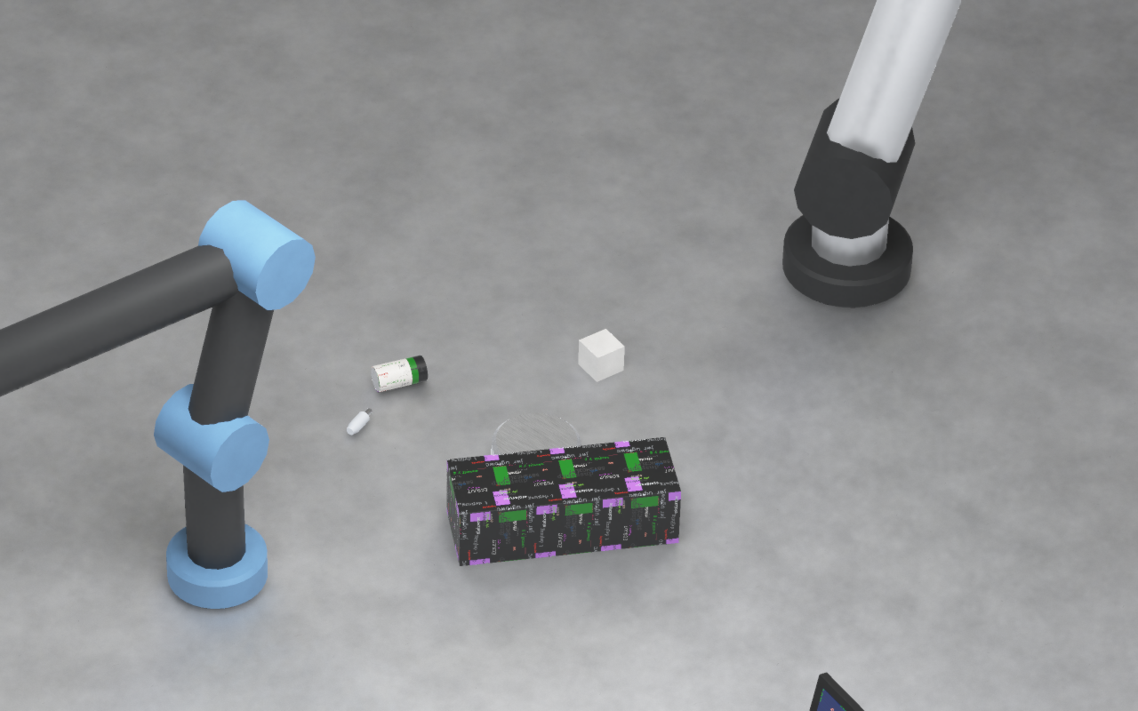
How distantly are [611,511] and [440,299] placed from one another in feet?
1.318

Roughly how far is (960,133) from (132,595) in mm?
1085

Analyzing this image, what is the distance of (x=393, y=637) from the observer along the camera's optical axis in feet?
12.601

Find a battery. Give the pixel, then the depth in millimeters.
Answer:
[399,373], 4088 millimeters

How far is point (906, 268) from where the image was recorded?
4218 mm

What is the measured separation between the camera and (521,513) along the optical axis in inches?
152.92

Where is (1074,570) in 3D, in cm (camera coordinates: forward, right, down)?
(392.9, 47.0, 20.0)

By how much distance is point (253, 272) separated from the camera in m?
3.660

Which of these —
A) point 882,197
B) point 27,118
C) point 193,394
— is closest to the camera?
point 193,394

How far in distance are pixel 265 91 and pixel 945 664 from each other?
1.075 meters

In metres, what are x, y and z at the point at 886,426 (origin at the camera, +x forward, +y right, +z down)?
(4.078, 0.307, 0.068)

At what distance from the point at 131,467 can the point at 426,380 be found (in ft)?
1.001

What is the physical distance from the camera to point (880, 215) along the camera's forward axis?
413.6cm

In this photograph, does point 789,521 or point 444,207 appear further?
point 444,207

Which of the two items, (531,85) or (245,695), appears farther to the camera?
(531,85)

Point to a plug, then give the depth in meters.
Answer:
[358, 421], 4.049 meters

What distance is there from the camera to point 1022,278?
4254 millimetres

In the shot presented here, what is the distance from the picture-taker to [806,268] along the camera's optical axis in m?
4.204

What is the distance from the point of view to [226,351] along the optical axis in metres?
3.718
